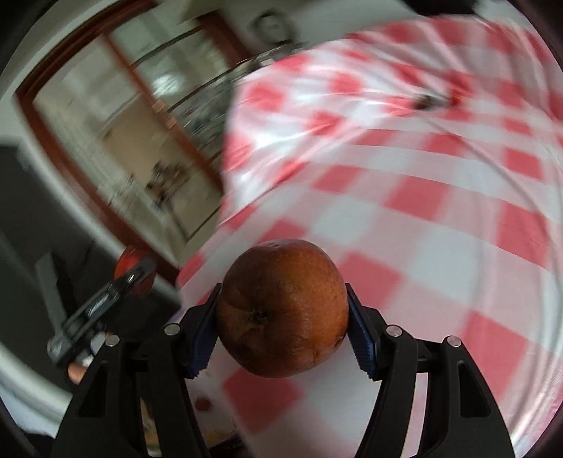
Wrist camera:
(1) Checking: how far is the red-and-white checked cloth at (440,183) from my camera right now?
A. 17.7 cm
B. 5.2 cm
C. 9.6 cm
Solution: A
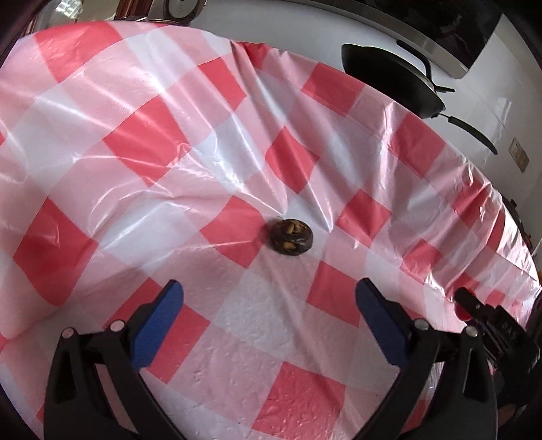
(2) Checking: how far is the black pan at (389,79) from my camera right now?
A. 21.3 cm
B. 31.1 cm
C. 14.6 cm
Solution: B
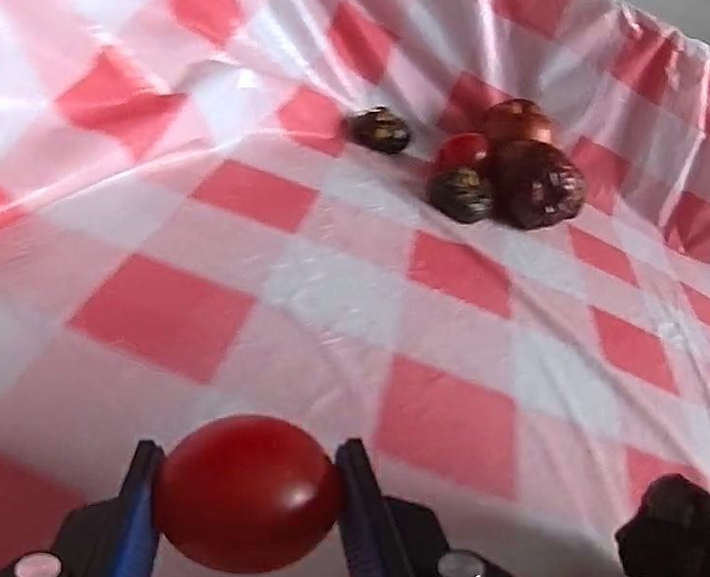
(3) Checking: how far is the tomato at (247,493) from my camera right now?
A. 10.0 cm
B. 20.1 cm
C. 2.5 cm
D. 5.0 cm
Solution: A
